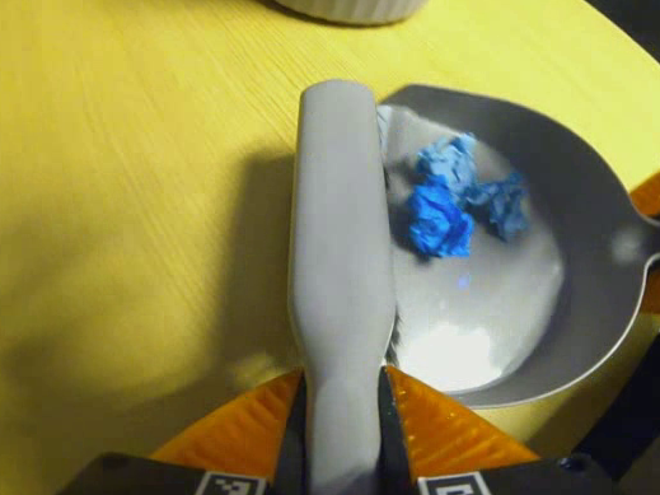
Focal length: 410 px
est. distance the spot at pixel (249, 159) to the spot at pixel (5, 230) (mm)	165
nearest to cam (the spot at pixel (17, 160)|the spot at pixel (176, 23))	spot at pixel (17, 160)
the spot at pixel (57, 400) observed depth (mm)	167
